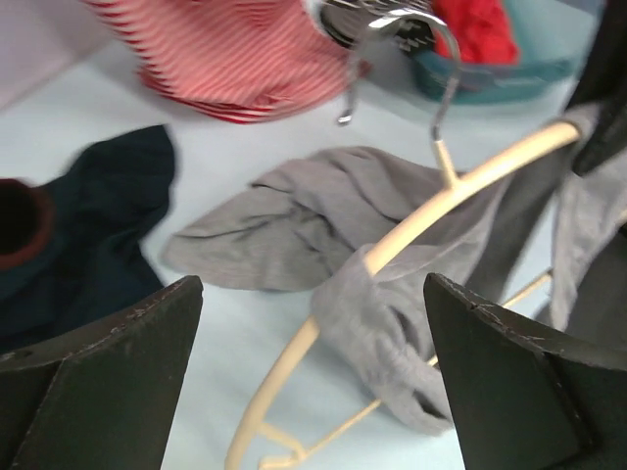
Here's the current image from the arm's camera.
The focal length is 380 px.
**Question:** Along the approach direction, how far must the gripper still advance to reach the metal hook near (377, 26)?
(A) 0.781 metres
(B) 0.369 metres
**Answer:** (B) 0.369 metres

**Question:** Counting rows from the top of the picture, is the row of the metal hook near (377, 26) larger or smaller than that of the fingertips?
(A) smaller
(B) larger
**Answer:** (A) smaller

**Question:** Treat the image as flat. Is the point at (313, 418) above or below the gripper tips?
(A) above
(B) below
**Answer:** (B) below

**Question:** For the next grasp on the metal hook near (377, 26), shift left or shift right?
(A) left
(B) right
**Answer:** (B) right

